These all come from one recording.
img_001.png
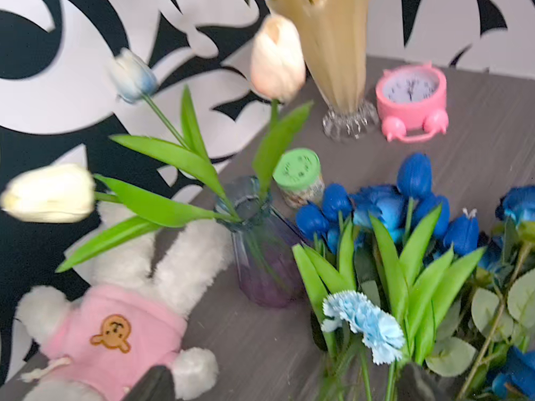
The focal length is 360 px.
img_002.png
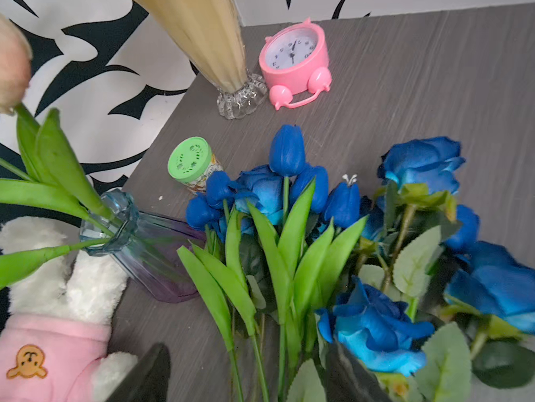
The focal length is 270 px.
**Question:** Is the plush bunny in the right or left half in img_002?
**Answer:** left

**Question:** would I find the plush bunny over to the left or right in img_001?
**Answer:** left

